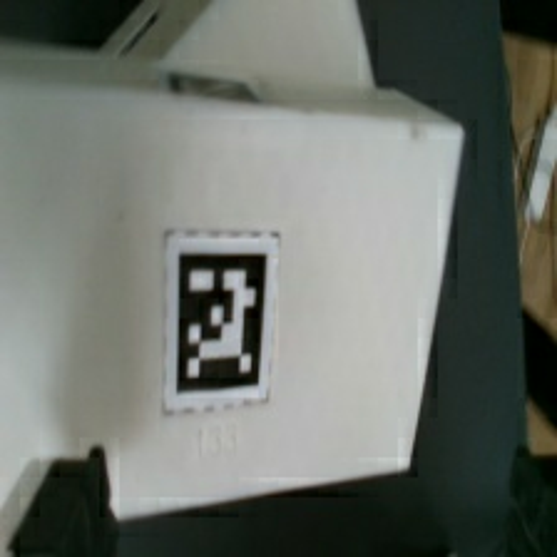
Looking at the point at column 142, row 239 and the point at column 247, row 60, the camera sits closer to the point at column 142, row 239.
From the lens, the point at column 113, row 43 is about 0.208 metres away.
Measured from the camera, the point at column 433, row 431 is 0.376 metres away.
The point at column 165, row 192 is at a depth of 0.079 metres.
